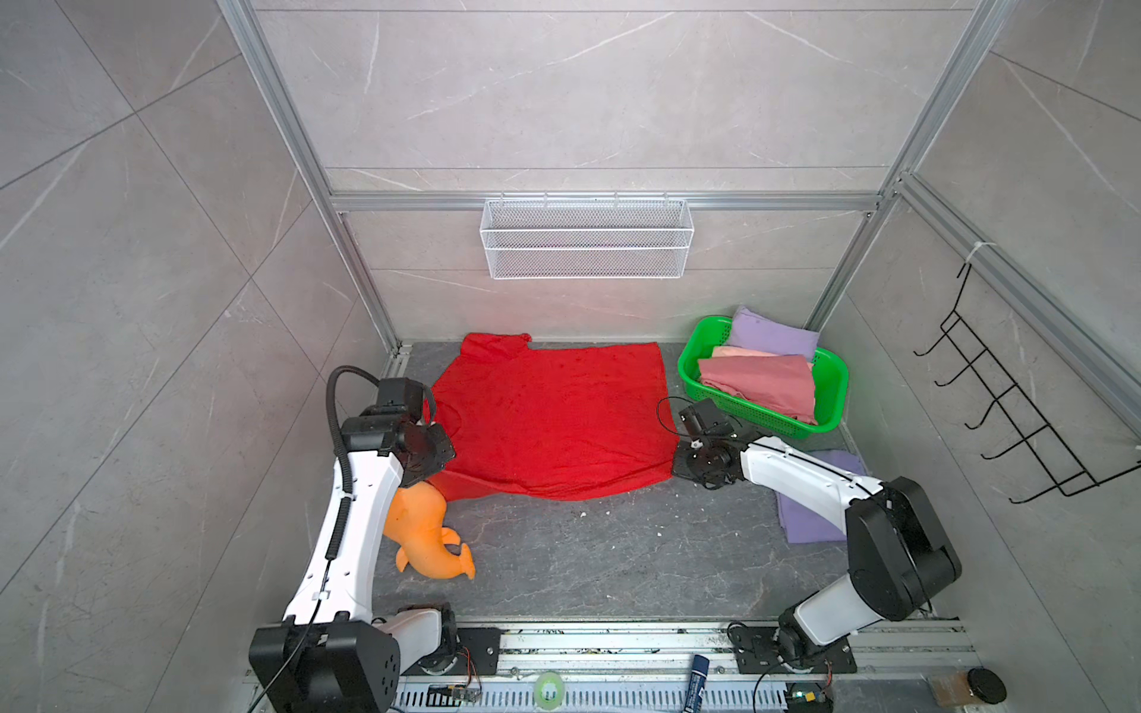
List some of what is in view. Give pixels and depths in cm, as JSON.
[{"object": "black wire hook rack", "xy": [977, 352], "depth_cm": 72.8}, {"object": "pink folded t shirt", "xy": [784, 386], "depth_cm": 101.4}, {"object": "aluminium front rail", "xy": [566, 652], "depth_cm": 76.4}, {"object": "green plastic basket", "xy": [830, 375], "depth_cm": 105.0}, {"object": "purple t shirt in basket", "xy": [751, 331], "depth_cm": 108.6}]
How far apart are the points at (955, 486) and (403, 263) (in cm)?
124.2
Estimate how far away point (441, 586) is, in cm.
82.5
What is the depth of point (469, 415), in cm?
107.2
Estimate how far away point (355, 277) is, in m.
1.056
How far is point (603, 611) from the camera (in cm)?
79.5
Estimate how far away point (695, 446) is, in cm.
81.7
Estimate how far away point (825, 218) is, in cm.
98.1
